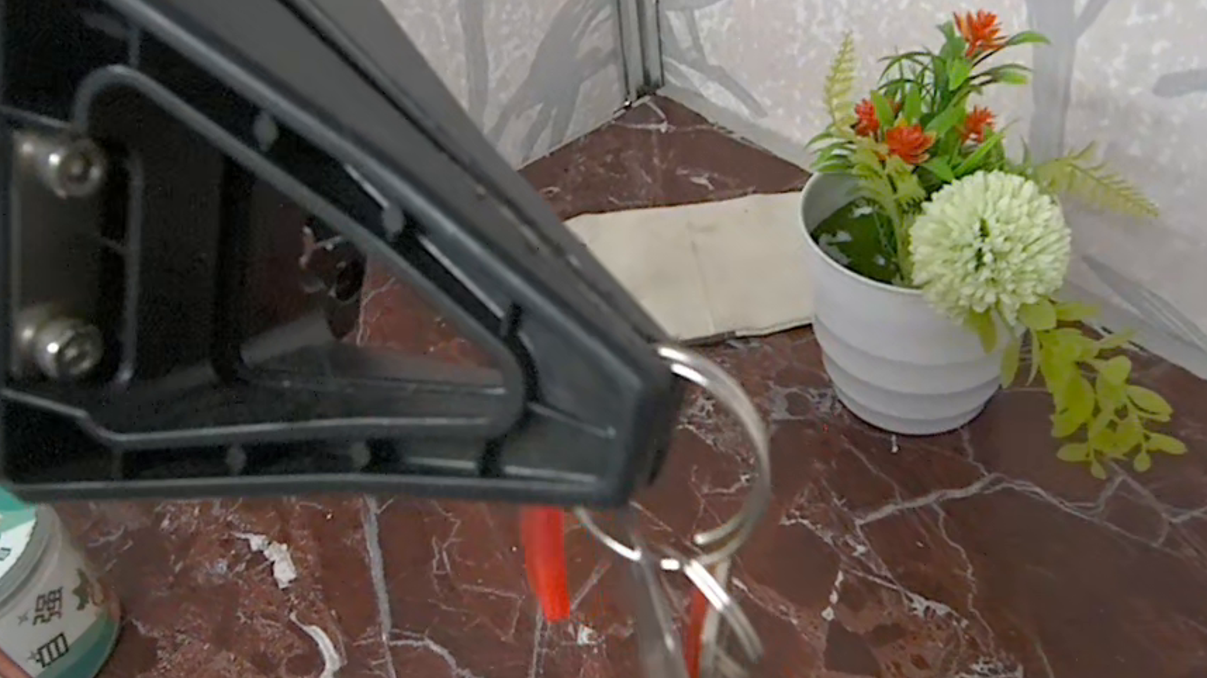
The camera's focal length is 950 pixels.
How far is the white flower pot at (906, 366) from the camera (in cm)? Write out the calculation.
Real span ≈ 13.6 cm
Edges: (803, 241), (958, 425)
Span in the image = sqrt((958 - 803)^2 + (425 - 241)^2) = 241 px
Distance from the camera = focal length * real span / span in the image = 950 * 13.6 / 241 = 53.6 cm
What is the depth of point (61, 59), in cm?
9.9
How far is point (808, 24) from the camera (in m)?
0.737
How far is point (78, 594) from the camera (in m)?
0.496
